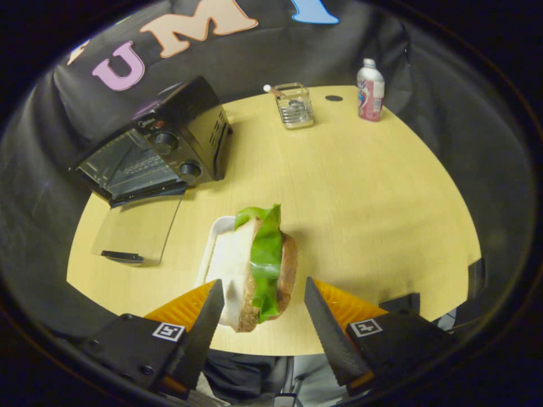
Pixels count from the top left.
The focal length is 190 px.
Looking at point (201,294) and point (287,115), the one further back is point (287,115).
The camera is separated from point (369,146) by 33.1 cm.
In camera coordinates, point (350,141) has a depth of 34.8 cm.
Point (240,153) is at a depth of 39.1 cm.
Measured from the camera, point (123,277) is 27.9 cm away.
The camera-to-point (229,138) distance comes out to 43.5 cm.
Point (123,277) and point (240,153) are 42.4 cm apart.
